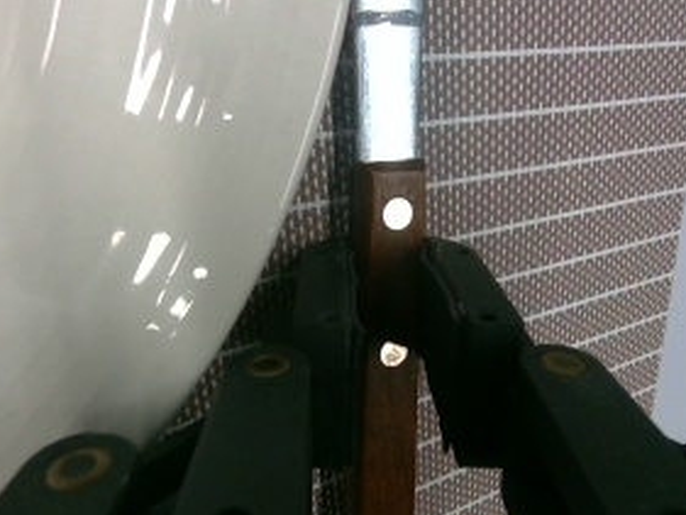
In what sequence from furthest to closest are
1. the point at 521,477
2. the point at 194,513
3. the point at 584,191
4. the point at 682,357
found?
the point at 682,357, the point at 584,191, the point at 521,477, the point at 194,513

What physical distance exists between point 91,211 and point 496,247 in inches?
3.62

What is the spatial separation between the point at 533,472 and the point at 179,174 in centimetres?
5.7

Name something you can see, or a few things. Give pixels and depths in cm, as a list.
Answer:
- knife (389, 323): 8.9 cm
- striped mat (555, 142): 12.4 cm

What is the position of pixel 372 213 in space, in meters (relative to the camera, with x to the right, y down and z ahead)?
(0.005, -0.007, 0.084)

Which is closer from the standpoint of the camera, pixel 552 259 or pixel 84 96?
pixel 84 96

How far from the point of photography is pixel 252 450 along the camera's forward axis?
56 millimetres

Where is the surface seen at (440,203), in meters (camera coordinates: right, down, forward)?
(0.021, -0.011, 0.113)

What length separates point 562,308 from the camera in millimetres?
138

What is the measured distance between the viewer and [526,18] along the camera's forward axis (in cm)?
11.2

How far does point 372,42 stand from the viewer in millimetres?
79

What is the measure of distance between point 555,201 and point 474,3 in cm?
5.0

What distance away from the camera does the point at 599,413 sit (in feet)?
0.202

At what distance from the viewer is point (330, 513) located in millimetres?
108

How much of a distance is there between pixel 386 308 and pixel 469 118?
1.90 inches

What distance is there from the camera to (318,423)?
0.073 meters

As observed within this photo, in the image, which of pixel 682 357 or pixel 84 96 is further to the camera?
pixel 682 357

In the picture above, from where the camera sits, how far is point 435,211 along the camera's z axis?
0.113 metres
